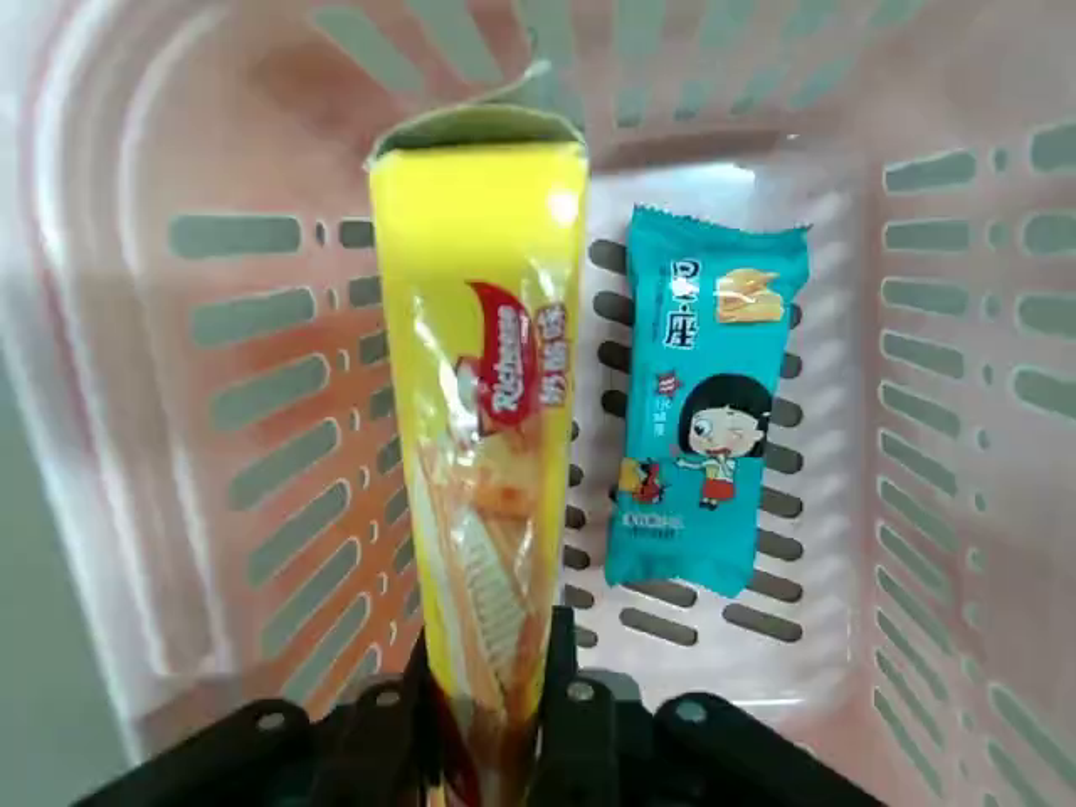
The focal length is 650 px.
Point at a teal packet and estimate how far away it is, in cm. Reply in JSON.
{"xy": [715, 286], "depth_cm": 19.9}
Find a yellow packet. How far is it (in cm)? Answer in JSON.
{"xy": [476, 219], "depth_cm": 9.6}
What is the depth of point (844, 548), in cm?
24.7
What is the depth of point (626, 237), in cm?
23.0
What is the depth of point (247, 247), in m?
0.14
